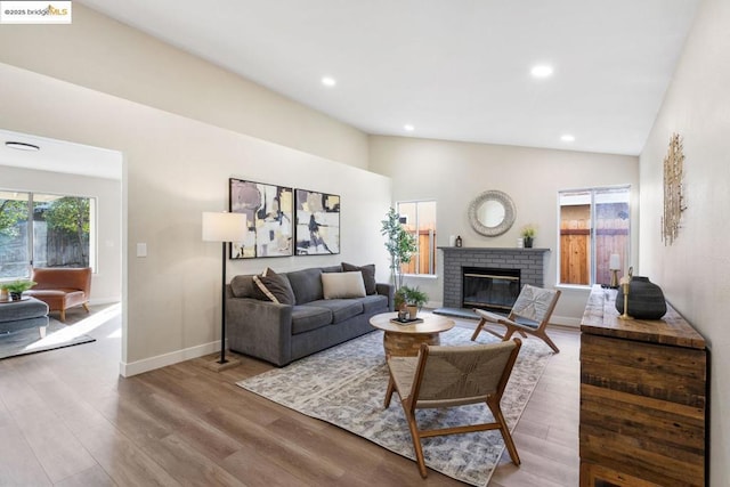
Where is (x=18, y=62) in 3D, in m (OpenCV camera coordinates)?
(-3.06, -1.60, 3.06)

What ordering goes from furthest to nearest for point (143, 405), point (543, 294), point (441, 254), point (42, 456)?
point (441, 254), point (543, 294), point (143, 405), point (42, 456)

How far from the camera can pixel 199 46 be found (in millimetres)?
4027

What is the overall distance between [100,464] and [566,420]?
305 cm

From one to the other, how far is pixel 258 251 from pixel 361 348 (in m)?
1.79

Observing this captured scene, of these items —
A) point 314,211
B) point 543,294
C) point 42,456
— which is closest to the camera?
point 42,456

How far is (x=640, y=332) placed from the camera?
163 centimetres

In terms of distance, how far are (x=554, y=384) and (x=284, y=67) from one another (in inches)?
179

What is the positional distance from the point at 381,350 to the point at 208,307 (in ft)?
6.74

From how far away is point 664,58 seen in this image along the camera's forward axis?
2.38 metres

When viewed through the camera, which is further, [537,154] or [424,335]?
[537,154]

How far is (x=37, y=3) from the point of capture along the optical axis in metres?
3.13

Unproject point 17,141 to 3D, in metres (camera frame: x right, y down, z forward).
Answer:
(-3.75, -1.10, 3.73)

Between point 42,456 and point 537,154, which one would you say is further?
point 537,154

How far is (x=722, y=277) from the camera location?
139 cm

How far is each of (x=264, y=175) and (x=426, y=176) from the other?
3300 millimetres

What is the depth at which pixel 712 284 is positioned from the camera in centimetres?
152

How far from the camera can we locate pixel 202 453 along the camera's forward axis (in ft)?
6.89

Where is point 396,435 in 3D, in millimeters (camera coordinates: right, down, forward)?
(208, 1269, 2287)

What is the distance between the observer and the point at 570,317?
5320 mm

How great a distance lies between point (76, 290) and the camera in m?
5.88

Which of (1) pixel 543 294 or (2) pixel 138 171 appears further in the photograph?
(1) pixel 543 294

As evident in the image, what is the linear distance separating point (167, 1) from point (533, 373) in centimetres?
496
